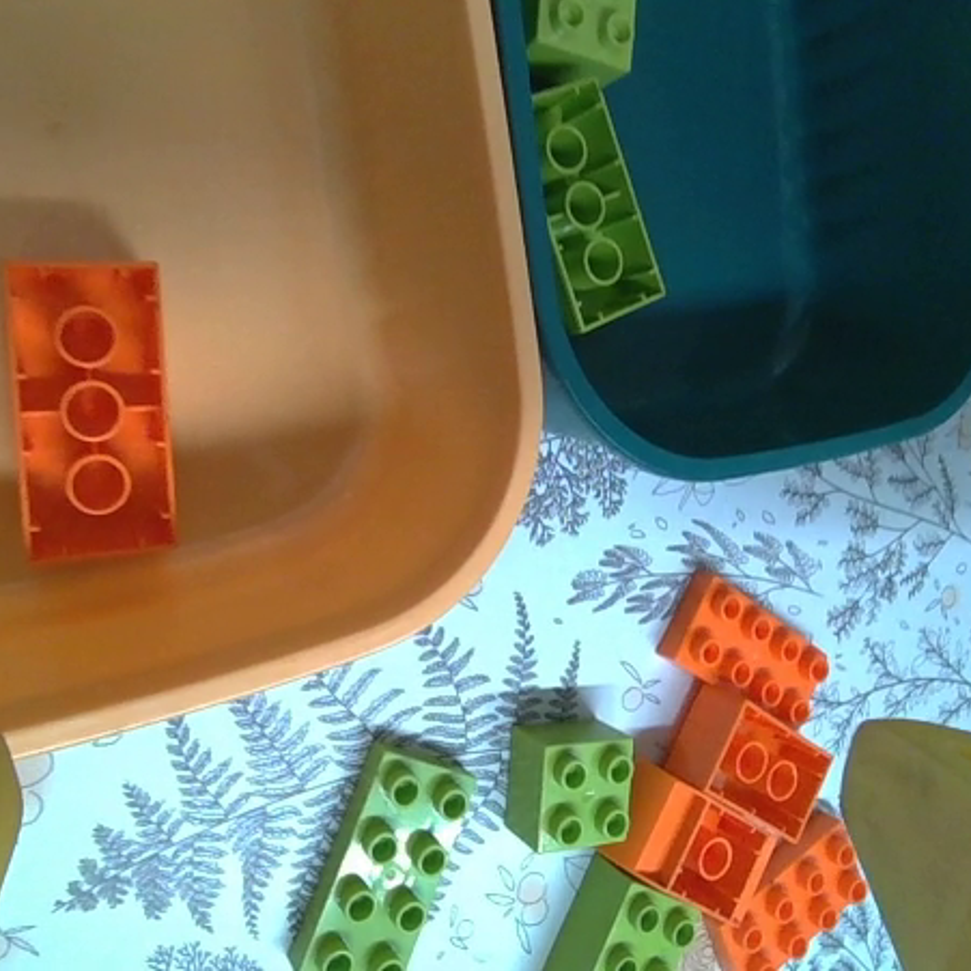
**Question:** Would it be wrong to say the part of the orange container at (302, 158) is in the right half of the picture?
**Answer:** yes

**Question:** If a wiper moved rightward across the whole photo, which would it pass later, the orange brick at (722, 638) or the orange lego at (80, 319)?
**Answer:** the orange brick

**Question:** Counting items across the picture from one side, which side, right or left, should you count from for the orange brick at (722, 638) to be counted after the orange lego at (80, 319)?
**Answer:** left

